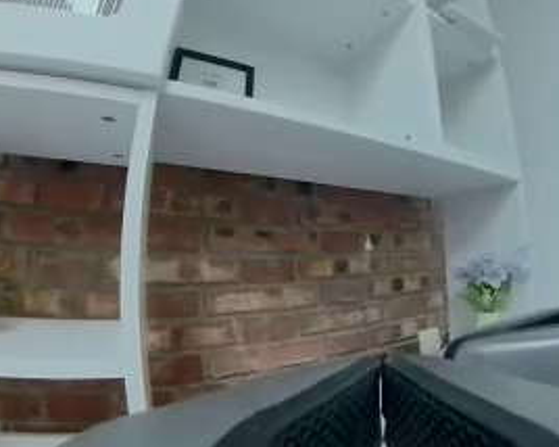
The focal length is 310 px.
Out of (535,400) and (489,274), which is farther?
(489,274)

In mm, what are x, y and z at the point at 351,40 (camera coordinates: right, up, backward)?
(138, 403, -621)

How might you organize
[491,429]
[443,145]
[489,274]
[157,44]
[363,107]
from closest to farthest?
1. [491,429]
2. [157,44]
3. [443,145]
4. [489,274]
5. [363,107]

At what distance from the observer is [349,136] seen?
39.6 cm

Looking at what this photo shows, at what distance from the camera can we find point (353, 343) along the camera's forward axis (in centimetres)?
69.2

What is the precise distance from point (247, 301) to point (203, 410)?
0.544 m

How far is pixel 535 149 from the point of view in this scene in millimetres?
606

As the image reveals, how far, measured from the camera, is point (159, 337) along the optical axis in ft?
1.836

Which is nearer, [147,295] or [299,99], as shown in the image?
[147,295]

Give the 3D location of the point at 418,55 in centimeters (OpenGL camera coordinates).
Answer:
(23.5, 31.0, -48.7)

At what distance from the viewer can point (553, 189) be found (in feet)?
1.773

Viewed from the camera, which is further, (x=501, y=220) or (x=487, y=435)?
(x=501, y=220)

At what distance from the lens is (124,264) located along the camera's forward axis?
0.281 meters

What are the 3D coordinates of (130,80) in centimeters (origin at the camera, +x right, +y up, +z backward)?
(-14.7, 13.1, -29.0)

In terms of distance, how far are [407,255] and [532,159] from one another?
415 millimetres

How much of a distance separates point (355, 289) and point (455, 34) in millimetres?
627

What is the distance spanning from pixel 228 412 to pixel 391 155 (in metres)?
0.443

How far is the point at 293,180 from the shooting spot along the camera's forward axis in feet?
2.255

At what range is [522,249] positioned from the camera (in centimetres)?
51.7

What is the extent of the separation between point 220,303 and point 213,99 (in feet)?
1.290

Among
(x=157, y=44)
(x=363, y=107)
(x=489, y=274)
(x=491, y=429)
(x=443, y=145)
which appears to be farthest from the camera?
(x=363, y=107)

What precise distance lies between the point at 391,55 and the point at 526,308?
61.4 cm

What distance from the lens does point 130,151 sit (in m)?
0.431
